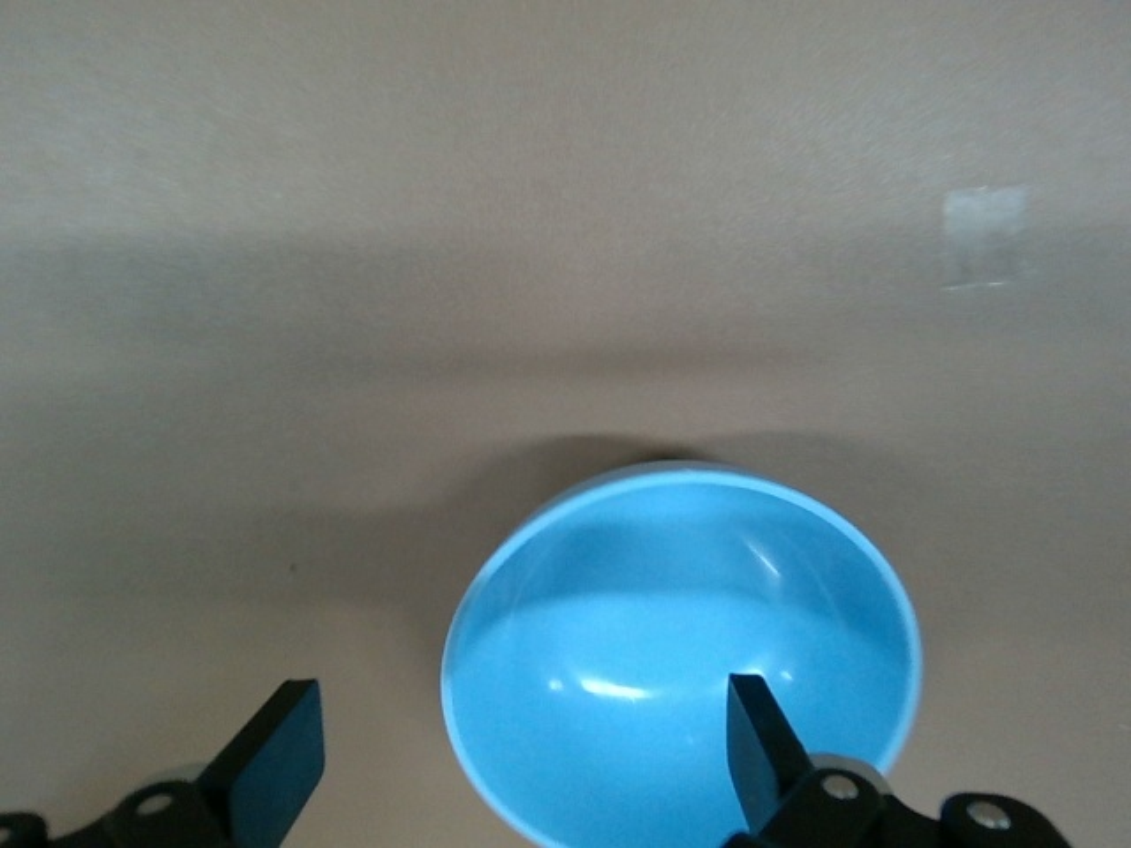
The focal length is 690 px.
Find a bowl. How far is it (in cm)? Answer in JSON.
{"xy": [681, 654], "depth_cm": 24.1}
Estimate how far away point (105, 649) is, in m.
0.251
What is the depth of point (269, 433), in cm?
22.7
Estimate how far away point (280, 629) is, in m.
0.248
